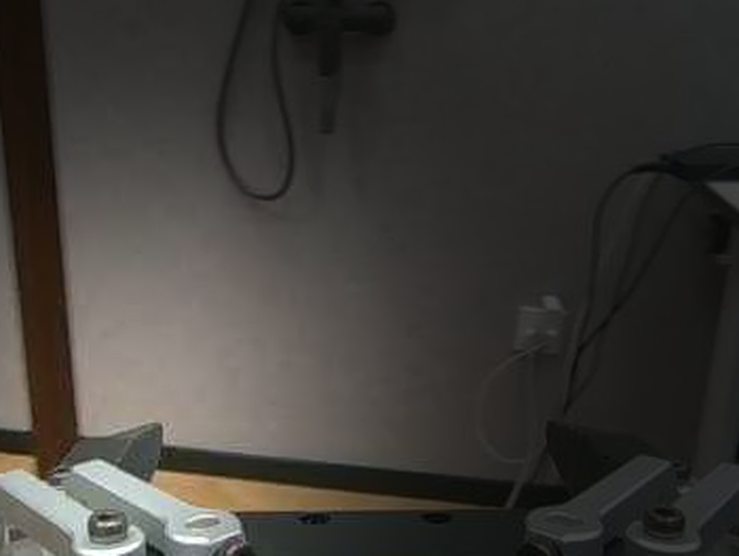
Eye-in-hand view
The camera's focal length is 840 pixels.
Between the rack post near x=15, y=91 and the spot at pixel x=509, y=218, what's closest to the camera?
rack post near x=15, y=91

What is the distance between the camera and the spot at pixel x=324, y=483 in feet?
5.7

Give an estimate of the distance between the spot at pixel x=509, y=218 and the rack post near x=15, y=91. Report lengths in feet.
3.2

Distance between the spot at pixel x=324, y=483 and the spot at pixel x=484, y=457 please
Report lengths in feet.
1.1

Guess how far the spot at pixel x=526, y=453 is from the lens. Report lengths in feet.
5.5

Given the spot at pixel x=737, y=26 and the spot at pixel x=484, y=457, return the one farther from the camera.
spot at pixel x=484, y=457

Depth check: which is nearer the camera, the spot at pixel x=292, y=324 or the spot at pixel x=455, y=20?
spot at pixel x=455, y=20

